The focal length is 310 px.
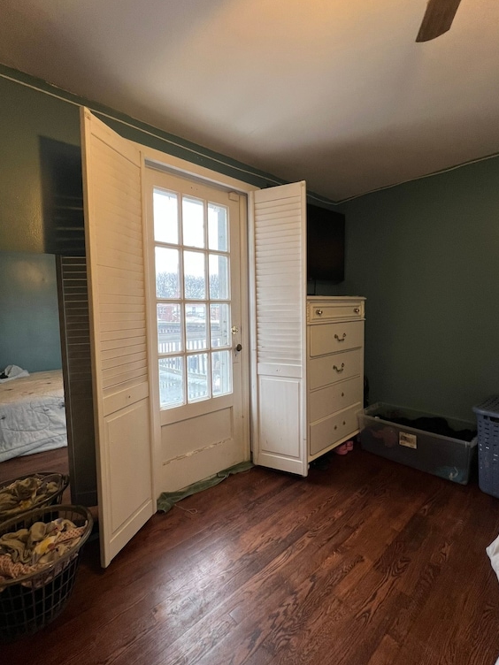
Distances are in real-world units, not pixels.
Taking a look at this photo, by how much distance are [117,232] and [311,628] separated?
184 centimetres

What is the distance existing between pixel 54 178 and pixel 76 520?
1651 millimetres

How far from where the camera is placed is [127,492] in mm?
1582

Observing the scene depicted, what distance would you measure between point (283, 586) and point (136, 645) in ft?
1.92

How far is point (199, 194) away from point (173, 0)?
0.98 meters

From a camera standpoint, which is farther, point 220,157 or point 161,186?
point 220,157

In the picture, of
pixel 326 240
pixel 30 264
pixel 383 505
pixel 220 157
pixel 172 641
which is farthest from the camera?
pixel 326 240

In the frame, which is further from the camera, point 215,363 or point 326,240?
point 326,240

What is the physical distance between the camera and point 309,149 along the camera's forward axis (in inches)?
83.5

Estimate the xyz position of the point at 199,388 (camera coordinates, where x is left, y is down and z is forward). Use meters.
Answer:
(0.34, 0.38, 2.10)

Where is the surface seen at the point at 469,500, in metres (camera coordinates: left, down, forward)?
(-1.35, 1.03, 1.88)

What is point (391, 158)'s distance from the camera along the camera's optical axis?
224 centimetres

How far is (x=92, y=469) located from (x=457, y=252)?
2935 millimetres

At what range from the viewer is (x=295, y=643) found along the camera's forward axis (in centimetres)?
110

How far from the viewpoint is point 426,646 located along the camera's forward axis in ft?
3.54

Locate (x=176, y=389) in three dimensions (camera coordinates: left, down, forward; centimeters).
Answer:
(46, 36, 199)

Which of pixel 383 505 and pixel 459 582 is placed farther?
pixel 383 505

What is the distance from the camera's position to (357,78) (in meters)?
1.43

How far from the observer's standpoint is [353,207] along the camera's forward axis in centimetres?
303

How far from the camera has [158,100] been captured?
5.22 ft

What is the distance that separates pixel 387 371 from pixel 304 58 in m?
2.42

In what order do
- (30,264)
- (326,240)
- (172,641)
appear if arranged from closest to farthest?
1. (172,641)
2. (30,264)
3. (326,240)

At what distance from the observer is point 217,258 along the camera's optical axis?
7.06 ft
